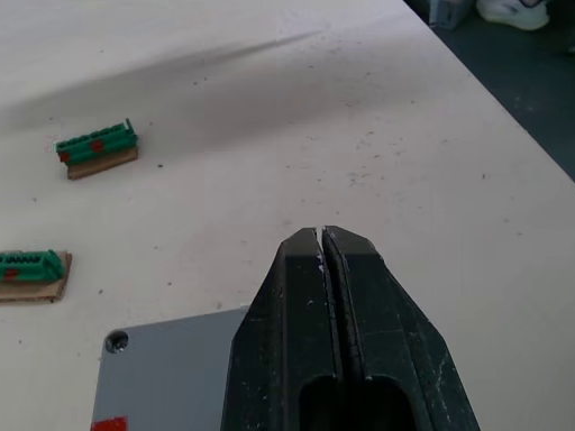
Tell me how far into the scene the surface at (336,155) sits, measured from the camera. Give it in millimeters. 261 millimeters.
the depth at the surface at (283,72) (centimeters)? 32.0 centimeters.
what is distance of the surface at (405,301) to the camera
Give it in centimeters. 7.1 centimeters.
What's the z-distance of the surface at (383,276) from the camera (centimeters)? 7.4 centimeters.
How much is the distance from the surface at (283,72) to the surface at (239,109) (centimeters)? 4.9 centimeters.
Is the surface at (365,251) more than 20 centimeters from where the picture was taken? Nope.
